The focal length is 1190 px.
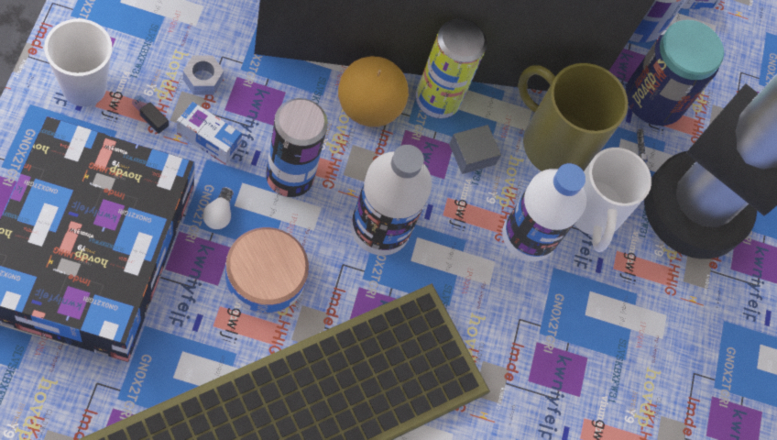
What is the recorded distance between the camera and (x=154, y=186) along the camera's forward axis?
3.942 ft

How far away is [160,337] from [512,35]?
49.4 centimetres

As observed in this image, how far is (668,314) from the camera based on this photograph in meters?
1.31

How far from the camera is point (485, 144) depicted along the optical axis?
1.32 meters

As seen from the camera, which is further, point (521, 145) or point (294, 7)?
point (521, 145)

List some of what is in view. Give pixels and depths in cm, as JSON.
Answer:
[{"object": "plug", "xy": [150, 114], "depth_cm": 128.4}, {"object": "nut", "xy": [202, 65], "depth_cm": 132.2}]

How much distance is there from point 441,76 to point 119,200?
1.193 feet

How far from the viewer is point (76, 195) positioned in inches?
46.61

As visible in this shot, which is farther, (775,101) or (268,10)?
(268,10)

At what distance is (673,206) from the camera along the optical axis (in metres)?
1.32

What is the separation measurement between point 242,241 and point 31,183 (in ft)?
0.71

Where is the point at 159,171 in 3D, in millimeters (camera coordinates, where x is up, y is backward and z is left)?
(49, -1209, 233)

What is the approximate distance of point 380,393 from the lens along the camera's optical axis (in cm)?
120.4

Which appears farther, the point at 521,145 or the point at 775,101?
the point at 521,145

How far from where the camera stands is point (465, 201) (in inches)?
52.01

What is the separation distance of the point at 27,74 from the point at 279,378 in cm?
43.9

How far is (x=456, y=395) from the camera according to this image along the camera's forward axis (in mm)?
1213

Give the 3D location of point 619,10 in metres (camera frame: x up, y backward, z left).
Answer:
(0.219, -1.238, -0.242)
